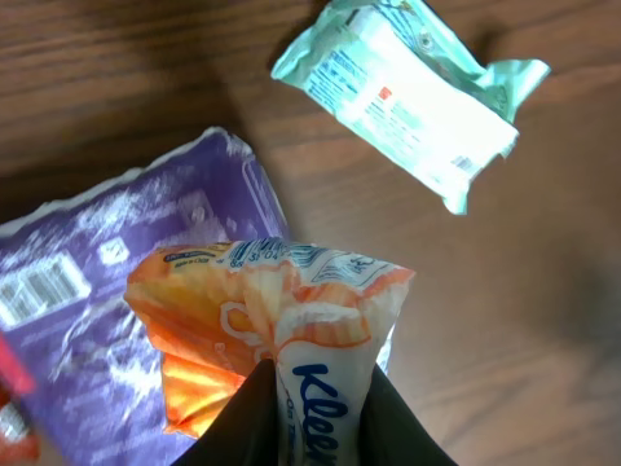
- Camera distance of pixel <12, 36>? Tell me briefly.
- I'd estimate 18.3 centimetres.
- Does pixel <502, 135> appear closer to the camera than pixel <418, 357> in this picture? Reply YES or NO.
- YES
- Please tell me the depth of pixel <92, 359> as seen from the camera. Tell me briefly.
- Pixel <92, 359> sits about 16.4 centimetres away.
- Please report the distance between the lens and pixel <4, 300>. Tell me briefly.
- Looks like 15.4 centimetres.
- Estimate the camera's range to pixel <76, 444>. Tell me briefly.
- Somewhere near 17.5 centimetres.
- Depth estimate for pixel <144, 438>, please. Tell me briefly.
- Estimated at 17.9 centimetres.
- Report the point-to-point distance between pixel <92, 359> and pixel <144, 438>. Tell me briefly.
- 4.4 centimetres or so.
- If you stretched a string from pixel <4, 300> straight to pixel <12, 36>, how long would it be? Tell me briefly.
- approx 11.6 centimetres
